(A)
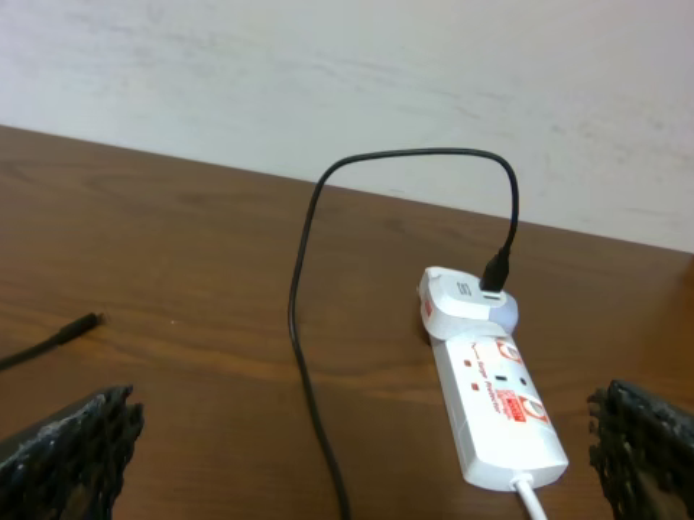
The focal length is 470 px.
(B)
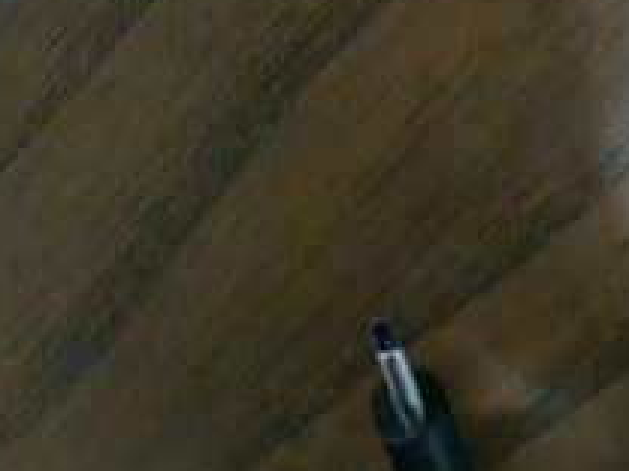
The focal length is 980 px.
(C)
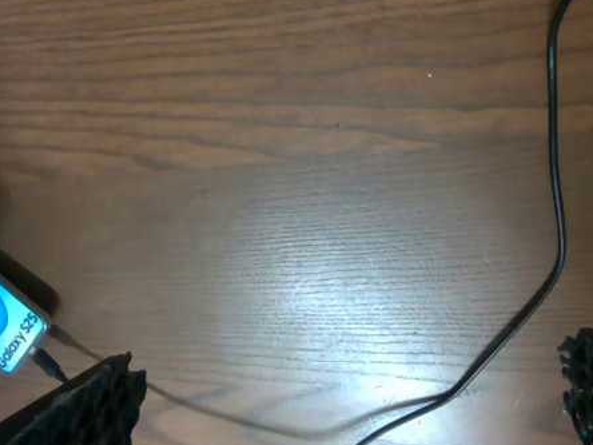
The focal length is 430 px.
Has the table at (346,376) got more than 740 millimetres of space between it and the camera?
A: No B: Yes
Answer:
A
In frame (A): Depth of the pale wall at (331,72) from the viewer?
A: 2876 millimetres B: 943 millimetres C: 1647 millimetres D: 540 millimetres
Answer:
D
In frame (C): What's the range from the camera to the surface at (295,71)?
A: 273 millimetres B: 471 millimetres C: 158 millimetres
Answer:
A
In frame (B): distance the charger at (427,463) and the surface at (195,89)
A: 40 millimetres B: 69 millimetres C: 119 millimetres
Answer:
A
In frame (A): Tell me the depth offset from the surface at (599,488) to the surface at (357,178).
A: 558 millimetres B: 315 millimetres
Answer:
B
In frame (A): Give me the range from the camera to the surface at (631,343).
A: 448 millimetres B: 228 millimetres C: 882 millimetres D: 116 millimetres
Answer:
A
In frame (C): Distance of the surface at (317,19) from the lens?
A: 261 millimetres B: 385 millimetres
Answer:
A
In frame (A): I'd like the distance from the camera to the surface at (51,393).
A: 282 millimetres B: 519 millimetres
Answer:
A
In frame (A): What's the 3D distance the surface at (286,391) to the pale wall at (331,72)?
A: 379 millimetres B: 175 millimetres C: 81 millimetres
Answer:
A
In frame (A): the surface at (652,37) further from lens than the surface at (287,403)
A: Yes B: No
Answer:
A
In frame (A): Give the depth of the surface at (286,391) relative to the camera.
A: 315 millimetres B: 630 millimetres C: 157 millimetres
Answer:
A
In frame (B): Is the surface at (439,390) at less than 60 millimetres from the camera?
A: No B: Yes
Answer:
A
